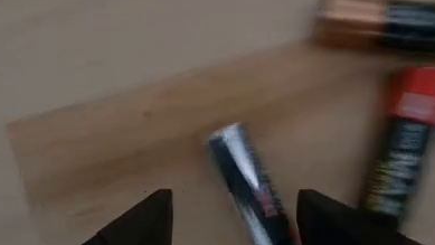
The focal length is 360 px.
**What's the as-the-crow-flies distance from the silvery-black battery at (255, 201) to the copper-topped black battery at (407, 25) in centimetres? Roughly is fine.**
It's about 7 cm.

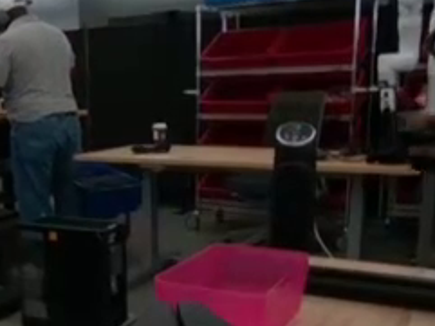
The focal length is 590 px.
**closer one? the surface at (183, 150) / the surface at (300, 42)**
Looks like the surface at (183, 150).

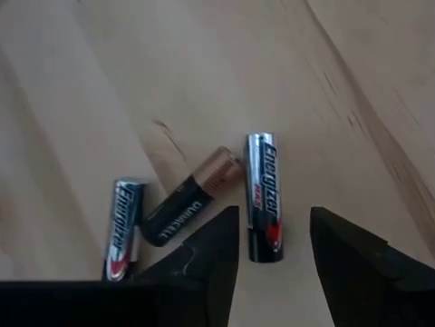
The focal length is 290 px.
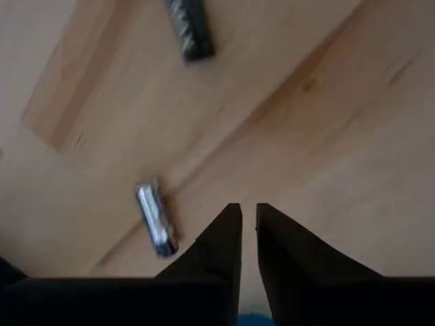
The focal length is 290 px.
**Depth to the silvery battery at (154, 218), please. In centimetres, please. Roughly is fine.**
17 cm or so.

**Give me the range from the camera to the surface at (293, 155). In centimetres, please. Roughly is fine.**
It's about 14 cm away.

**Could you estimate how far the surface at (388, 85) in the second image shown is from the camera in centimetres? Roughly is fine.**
The depth is 281 cm.

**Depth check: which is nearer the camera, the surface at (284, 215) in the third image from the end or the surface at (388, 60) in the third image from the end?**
The surface at (284, 215) in the third image from the end.

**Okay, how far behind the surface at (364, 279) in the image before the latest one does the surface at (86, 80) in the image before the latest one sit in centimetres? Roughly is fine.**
8 cm farther.

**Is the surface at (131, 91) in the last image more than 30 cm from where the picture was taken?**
nope

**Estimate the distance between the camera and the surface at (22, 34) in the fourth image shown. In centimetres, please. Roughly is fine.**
Estimated at 15 cm.

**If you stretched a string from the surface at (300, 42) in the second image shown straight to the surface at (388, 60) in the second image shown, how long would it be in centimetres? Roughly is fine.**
Just about 137 cm.

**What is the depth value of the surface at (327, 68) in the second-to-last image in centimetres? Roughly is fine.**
About 11 cm from the camera.

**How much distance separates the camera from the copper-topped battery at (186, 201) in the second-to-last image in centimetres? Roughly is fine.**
12 cm from the camera.

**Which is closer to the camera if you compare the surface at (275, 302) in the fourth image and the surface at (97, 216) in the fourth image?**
Going with the surface at (275, 302) in the fourth image.

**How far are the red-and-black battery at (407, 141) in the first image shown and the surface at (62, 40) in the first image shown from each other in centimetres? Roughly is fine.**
They're about 11 cm apart.

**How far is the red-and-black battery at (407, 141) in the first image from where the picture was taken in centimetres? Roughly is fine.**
It's about 11 cm away.

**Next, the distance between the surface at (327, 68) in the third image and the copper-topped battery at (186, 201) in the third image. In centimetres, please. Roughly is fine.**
Roughly 8 cm.

